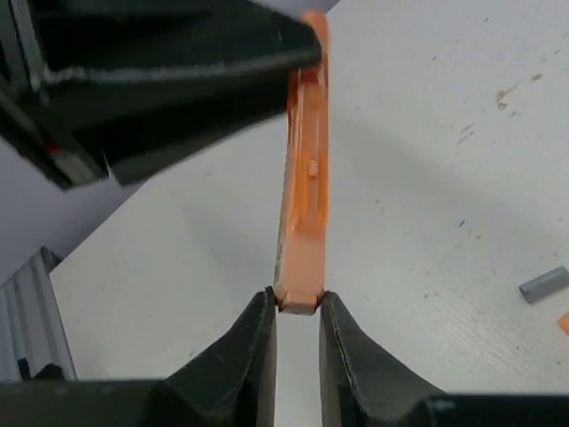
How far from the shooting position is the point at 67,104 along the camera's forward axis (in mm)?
130

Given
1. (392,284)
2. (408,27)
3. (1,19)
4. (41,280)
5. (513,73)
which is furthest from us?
(41,280)

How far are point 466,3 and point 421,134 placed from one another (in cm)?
17.7

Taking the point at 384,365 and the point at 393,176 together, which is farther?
the point at 393,176

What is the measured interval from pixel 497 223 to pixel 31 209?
0.537m

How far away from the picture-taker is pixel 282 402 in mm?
355

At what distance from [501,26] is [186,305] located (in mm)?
400

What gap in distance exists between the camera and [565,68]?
39.4 centimetres

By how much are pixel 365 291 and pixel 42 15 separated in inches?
11.63

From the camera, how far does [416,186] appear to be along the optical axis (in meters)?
0.404

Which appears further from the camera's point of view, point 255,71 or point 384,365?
point 255,71

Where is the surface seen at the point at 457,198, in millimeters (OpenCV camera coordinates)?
(135, -12, 377)

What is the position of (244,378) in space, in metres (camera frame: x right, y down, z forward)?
(-0.007, 0.028, 0.083)

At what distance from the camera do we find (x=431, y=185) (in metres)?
0.397

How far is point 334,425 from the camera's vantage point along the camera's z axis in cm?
8.0

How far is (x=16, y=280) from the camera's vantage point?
62.9cm

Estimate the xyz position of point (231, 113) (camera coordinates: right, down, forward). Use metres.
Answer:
(-0.018, -0.034, 0.169)

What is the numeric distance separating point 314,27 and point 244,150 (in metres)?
0.397

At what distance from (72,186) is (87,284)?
42.3 centimetres

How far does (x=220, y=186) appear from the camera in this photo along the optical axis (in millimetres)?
535

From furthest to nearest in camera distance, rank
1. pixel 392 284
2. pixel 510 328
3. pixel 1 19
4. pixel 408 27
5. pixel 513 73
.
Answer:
pixel 408 27
pixel 513 73
pixel 392 284
pixel 510 328
pixel 1 19

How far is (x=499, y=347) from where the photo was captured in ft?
0.987
